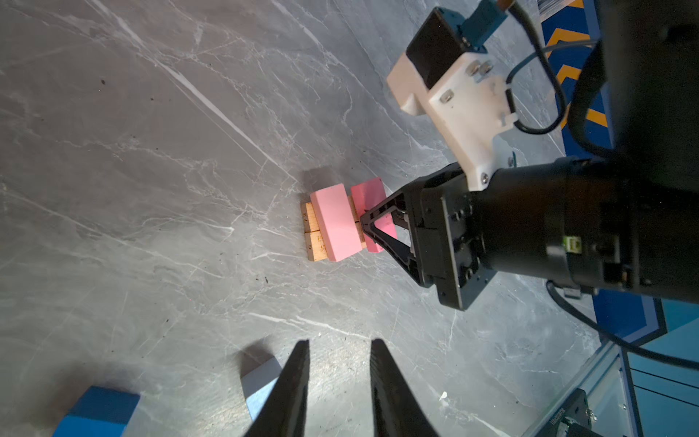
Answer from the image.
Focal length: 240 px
[request] Which is the far one, the spot at column 248, row 26 or the spot at column 449, row 263?
[reply] The spot at column 248, row 26
[request] Please tell me the depth of the spot at column 197, row 418 as seen from the camera. Give it in inches. Roughly is fine.
[reply] Roughly 7 in
[request] Camera-to-spot at column 533, row 254 range? Give it in inches. Roughly is fine.
[reply] Roughly 5 in
